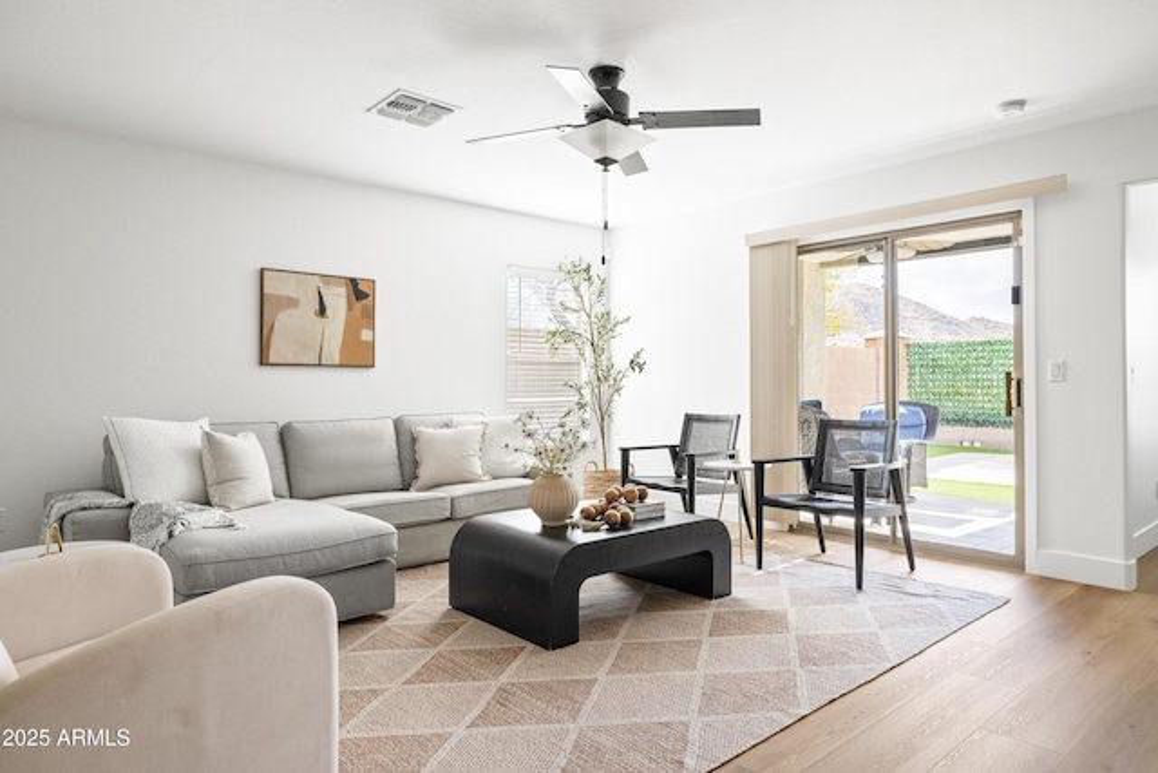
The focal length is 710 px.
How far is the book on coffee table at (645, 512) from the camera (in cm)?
354.1
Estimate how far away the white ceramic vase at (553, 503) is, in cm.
329.3
